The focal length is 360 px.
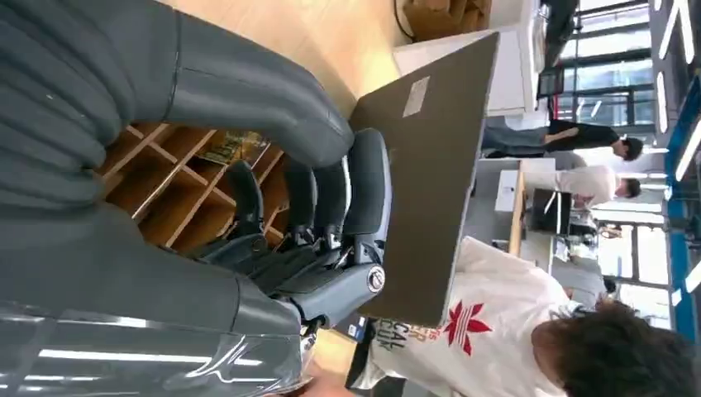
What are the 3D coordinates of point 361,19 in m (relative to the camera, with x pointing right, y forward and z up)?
(0.018, 0.593, 0.303)

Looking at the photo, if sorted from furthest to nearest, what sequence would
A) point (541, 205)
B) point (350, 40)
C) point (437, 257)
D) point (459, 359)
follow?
point (541, 205) > point (459, 359) > point (350, 40) > point (437, 257)

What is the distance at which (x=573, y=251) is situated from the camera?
2758 millimetres

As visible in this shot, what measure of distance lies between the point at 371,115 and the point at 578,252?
112.23 inches

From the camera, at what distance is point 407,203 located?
0.381 m

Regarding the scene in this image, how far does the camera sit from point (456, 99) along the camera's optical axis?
15.89 inches

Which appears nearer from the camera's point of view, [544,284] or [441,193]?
[441,193]

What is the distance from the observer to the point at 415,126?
17.32 inches

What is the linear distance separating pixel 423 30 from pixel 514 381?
2.491 feet

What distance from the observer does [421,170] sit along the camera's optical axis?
0.390 m

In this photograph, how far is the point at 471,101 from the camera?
15.06 inches

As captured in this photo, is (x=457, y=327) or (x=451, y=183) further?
(x=457, y=327)

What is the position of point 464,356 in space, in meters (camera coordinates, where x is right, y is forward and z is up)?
(0.260, 0.817, -0.358)

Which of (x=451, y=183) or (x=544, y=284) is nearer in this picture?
(x=451, y=183)

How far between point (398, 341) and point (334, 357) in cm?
35.3

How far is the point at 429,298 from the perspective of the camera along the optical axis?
298 millimetres

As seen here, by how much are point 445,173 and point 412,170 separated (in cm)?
4.8

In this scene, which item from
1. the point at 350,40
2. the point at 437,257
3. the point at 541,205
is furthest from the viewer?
the point at 541,205

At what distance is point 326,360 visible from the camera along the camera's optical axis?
58.7 centimetres

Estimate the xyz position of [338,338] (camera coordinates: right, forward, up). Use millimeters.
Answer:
(-22, 612, -236)

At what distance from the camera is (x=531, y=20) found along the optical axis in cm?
57.0

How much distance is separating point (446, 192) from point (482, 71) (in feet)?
0.491

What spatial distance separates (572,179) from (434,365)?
2.458m
